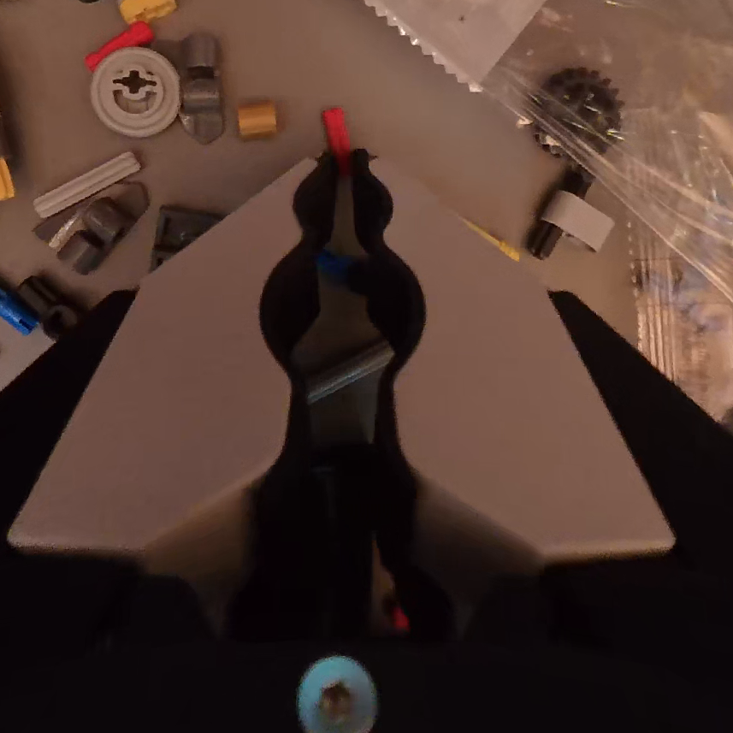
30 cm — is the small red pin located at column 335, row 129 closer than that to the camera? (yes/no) Yes
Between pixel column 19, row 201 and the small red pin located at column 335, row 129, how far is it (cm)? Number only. 7.0
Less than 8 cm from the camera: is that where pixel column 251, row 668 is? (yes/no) Yes
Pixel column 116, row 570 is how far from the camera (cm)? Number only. 6.6
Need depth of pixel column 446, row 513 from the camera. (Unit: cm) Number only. 7.3
